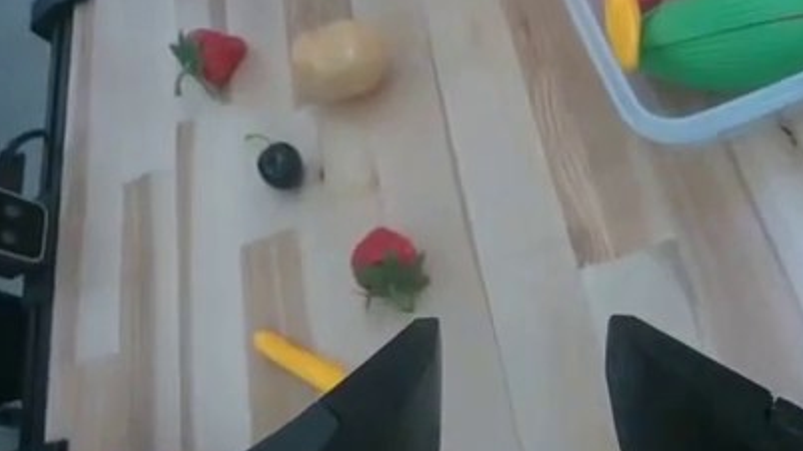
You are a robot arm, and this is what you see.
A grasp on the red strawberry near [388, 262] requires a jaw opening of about 36mm.
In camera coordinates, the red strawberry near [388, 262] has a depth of 293mm.
